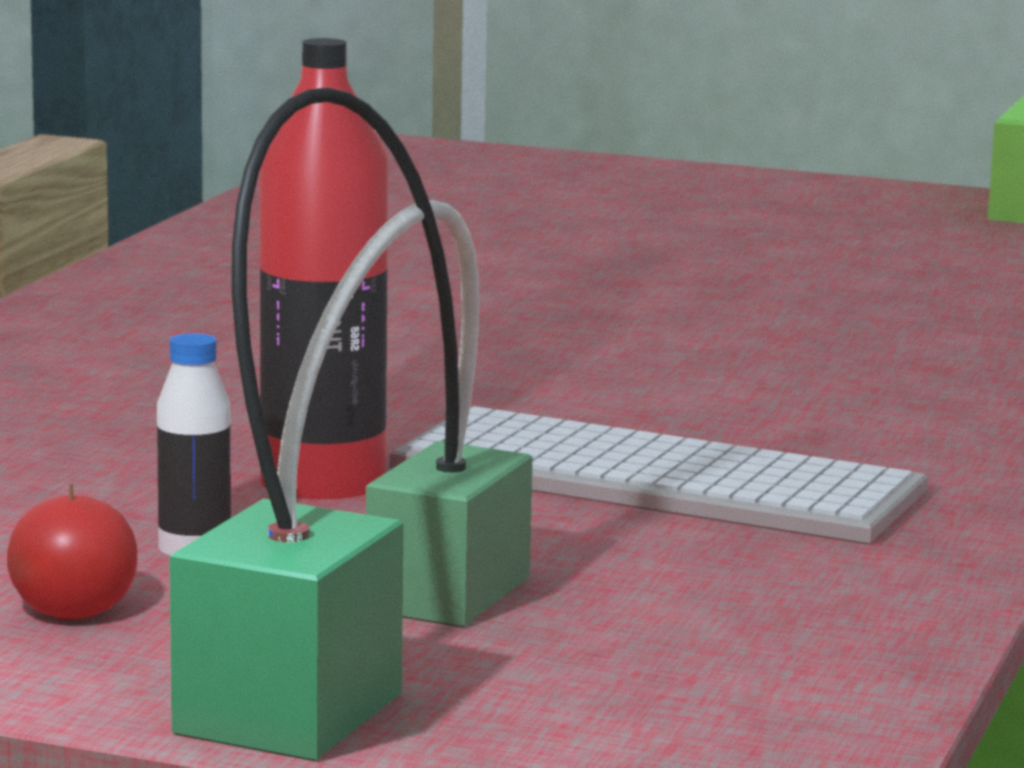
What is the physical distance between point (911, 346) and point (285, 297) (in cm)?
66.3

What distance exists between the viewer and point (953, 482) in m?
2.20

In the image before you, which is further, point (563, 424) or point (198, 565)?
point (563, 424)

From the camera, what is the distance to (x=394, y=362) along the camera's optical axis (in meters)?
2.48

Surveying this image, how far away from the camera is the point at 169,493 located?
78.98 inches

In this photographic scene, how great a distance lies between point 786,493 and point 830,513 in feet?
0.15

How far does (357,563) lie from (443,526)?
0.18 m

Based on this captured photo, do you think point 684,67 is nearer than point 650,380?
No

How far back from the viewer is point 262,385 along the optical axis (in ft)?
7.03

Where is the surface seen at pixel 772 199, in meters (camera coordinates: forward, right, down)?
(3.082, 0.259, -0.184)

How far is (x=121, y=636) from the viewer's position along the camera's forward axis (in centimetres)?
187.3

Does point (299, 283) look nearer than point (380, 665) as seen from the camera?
No

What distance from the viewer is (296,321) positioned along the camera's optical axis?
6.899 feet

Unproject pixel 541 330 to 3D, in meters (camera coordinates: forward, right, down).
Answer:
(2.580, 0.025, -0.045)

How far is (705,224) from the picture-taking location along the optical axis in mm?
2970

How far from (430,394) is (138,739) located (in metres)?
0.71

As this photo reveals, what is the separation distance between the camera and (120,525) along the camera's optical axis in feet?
6.19

